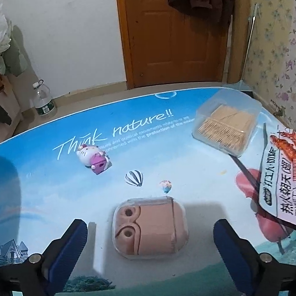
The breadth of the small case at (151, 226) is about 4.7 centimeters.
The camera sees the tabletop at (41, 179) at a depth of 16.7 centimeters.
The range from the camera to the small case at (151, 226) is 10.2 centimeters.
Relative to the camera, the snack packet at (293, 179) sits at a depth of 13.9 centimeters.
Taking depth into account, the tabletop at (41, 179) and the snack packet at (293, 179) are 26.6 centimeters apart.
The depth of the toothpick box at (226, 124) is 19.2 centimeters.
